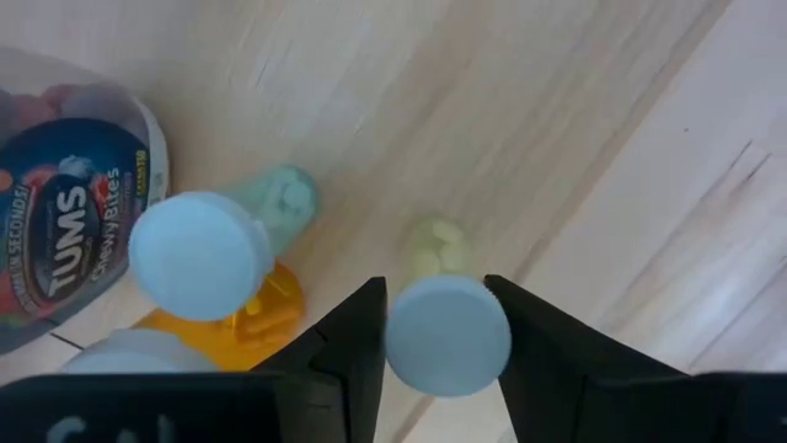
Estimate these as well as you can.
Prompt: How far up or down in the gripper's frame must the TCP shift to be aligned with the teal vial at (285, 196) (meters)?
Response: Up by 0.022 m

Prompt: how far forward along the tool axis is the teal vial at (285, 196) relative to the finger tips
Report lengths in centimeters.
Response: 2.2 cm

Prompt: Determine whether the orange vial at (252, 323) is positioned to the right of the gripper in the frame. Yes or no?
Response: No

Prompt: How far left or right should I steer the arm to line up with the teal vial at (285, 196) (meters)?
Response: Left by 0.045 m

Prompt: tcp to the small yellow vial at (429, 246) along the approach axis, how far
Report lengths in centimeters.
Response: 2.9 cm

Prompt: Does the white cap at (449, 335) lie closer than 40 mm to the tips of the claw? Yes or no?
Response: Yes

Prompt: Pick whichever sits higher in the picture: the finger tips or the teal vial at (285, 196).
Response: The teal vial at (285, 196)

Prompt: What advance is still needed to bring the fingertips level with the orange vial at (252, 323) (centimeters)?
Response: 2.3 cm

